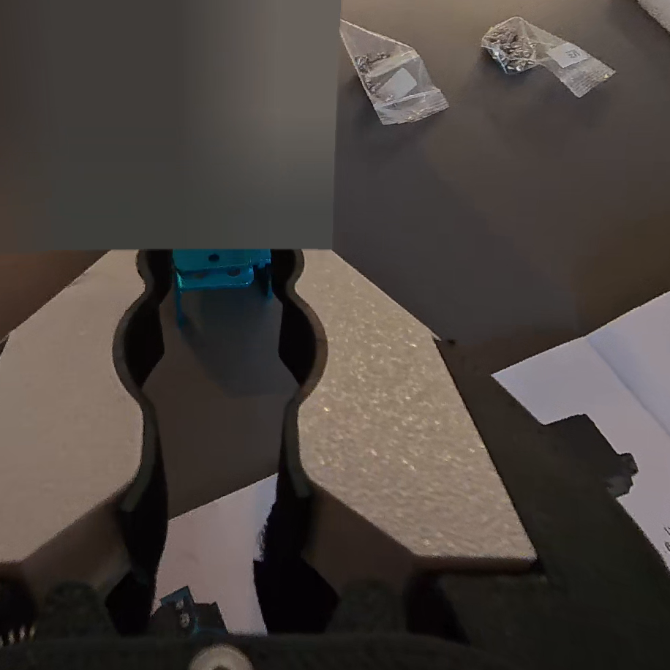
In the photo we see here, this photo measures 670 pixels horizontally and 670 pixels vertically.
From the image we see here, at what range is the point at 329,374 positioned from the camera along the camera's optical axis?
0.090m

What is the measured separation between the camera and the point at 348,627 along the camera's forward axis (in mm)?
62

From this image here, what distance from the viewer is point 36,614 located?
6.4cm

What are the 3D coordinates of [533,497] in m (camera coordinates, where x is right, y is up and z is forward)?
(0.022, -0.018, 0.078)

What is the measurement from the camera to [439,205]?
0.766ft

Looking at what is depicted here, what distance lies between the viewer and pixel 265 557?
16.1 centimetres

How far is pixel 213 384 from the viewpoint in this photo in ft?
0.594

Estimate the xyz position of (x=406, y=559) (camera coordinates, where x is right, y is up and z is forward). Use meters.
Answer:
(0.007, -0.024, 0.069)

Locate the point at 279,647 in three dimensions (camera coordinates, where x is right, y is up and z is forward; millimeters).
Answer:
(-6, -27, 56)

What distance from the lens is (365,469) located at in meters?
0.078

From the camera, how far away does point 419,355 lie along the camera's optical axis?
0.316ft

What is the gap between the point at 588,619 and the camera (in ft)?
0.220
